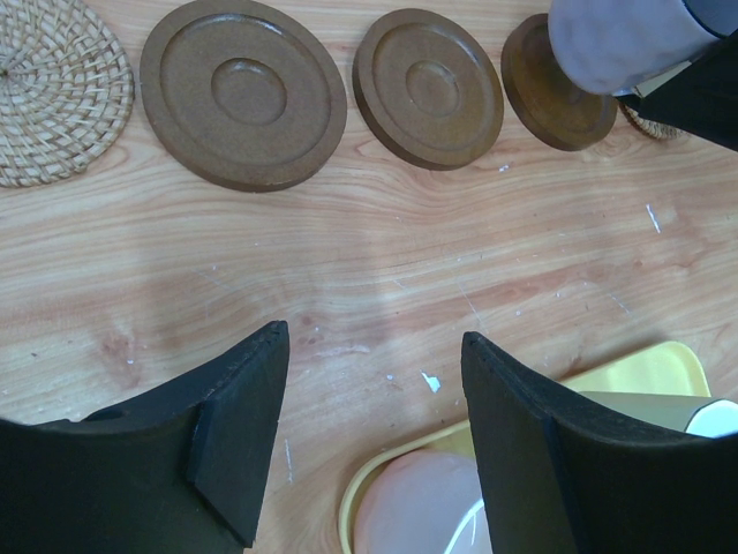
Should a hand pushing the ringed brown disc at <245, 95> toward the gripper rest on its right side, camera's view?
No
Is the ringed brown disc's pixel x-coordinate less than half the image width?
Yes
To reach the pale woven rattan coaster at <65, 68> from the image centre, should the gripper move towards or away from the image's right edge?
Away from
